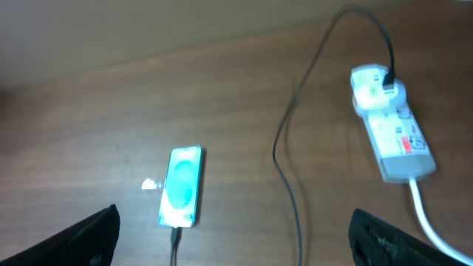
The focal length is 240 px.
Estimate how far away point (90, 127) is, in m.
0.604
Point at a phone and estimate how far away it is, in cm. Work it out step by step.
Pixel: (178, 209)
Endpoints: (176, 227), (187, 147)
Span in the image = sqrt((187 - 176)**2 + (227 - 147)**2) = 81 px
Real span ~ 14.8 cm
Depth = focal length * real span / span in the image = 240 * 14.8 / 81 = 43.9 cm
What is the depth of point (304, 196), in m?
0.371
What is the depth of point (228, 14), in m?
0.560
